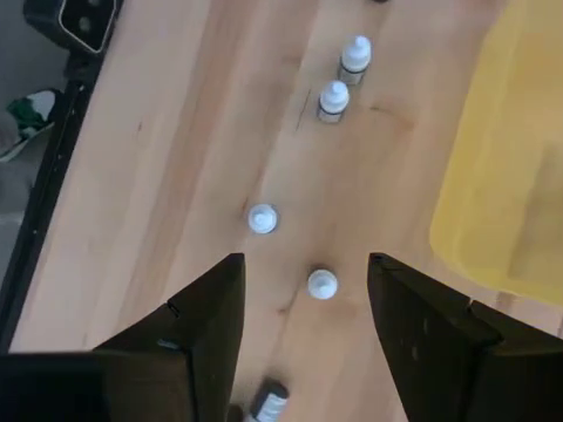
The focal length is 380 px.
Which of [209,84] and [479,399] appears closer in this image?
[479,399]

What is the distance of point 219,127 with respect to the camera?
0.27 meters

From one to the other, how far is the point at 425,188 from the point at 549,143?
0.09m

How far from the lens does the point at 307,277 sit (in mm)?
267

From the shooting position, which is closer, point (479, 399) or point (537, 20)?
point (479, 399)

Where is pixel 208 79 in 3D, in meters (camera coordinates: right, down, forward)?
(-0.053, -0.095, 0.274)

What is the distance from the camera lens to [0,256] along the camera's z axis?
1.14 m

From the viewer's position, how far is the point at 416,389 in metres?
0.09

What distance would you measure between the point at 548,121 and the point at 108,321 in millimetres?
340

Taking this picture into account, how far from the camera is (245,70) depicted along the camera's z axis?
0.896ft

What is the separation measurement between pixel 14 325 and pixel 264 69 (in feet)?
0.85

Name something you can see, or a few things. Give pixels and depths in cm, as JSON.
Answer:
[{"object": "white-capped bottle", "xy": [321, 283], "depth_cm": 22.6}]

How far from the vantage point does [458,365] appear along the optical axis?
68 millimetres

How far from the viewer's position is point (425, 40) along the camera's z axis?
26.8 centimetres

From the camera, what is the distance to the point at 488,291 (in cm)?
26.1

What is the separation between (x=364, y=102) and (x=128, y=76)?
0.564 ft

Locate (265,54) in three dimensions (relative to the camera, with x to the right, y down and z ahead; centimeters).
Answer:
(-1.1, -11.3, 27.3)
